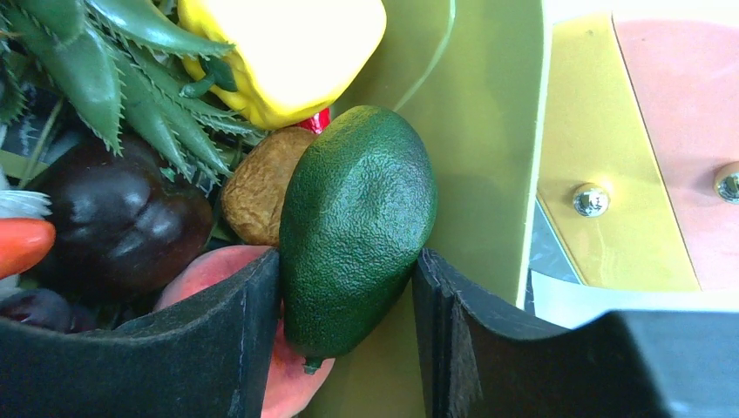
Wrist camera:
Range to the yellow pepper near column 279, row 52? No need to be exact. 15 cm
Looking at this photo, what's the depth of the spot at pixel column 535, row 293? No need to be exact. 47 cm
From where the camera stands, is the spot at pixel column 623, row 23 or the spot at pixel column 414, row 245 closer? The spot at pixel column 414, row 245
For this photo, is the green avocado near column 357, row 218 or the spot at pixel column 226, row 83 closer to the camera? The green avocado near column 357, row 218
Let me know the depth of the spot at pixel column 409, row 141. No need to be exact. 13 cm
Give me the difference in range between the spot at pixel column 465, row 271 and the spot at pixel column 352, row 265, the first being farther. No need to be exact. 2 cm
